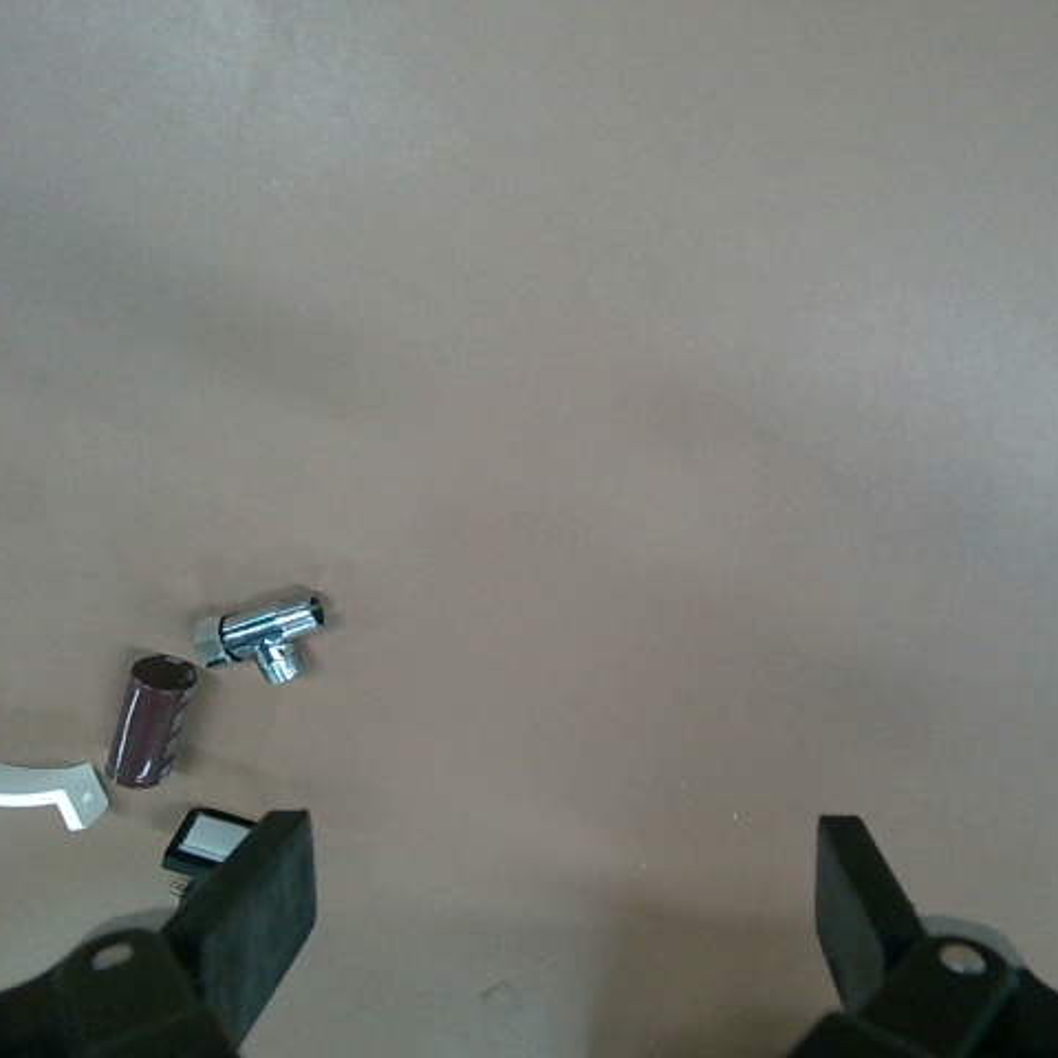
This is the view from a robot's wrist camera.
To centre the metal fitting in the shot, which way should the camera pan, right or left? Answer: left
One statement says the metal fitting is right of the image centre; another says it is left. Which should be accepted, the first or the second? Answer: the second
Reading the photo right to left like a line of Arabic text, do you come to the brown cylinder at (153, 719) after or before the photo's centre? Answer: after
